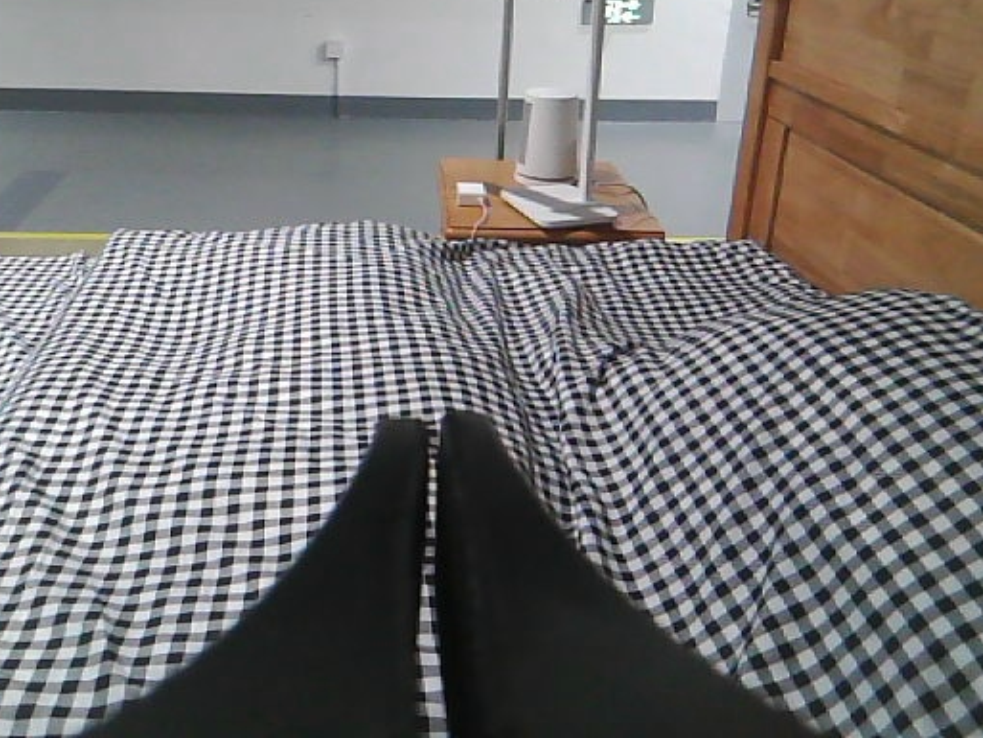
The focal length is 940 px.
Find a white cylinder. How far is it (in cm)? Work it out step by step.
Pixel: (552, 110)
Edge pixels: (546, 180), (551, 88)
Apparent size = √((551 - 546)² + (180 - 88)²) = 92 px
Actual size ≈ 18.6 cm
Distance from the camera = focal length × actual size / apparent size = 940 × 18.6 / 92 = 190.0 cm
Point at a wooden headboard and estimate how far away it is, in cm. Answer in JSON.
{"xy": [893, 154], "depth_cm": 110.9}
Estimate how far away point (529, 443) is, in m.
0.907
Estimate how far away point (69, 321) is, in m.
1.148
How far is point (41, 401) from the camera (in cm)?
93.4
